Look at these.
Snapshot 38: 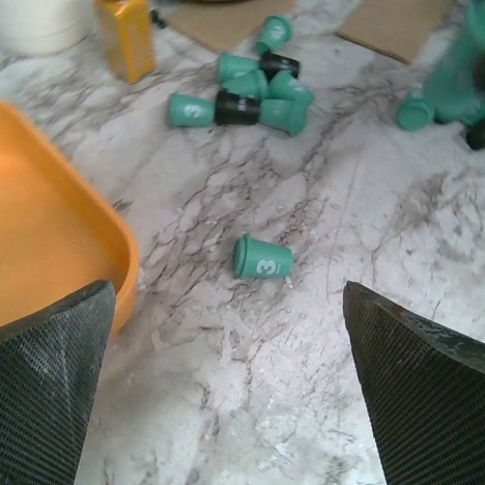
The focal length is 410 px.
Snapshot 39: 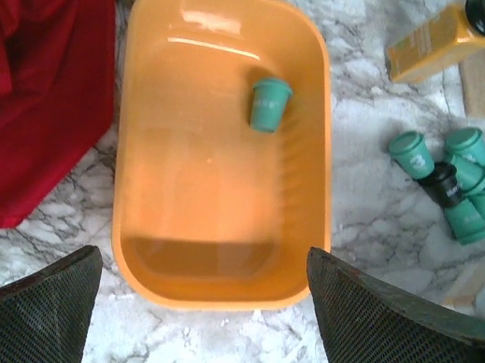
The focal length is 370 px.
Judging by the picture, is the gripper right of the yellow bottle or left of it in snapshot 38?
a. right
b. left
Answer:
a
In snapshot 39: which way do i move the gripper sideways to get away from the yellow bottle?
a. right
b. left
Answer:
b
